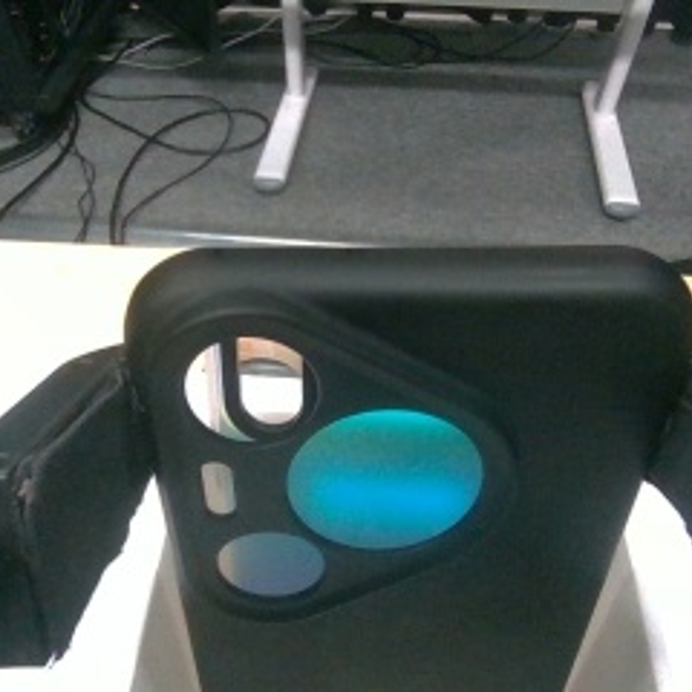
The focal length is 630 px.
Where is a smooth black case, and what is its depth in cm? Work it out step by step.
Pixel: (419, 477)
Endpoints: (157, 469), (644, 469)
Size in pixels = 644 - 157 = 487 px
Real size ≈ 7.0 cm
Depth = focal length * real size / size in pixels = 630 * 7.0 / 487 = 9.1 cm
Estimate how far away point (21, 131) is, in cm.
148.4
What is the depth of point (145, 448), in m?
0.090
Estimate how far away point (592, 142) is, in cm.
146.3
